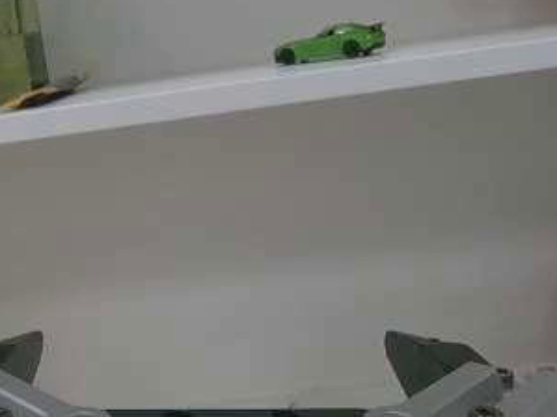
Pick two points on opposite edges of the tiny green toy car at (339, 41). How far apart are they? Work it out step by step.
Physical size ≈ 7.9 cm
Edge pixels: (277, 48), (387, 37)
Size in the image = √((387 − 277)² + (48 − 37)²) = 111 px
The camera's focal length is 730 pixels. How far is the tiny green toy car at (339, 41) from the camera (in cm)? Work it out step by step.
Distance from the camera = focal length × physical size ÷ size in the image = 730 × 7.9 ÷ 111 = 52.0 cm
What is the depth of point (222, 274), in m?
0.735
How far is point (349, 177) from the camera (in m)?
0.710
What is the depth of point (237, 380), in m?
0.756
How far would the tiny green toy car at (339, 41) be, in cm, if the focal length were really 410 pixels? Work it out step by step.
Distance from the camera = focal length × physical size ÷ size in the image = 410 × 7.9 ÷ 111 = 29.2 cm
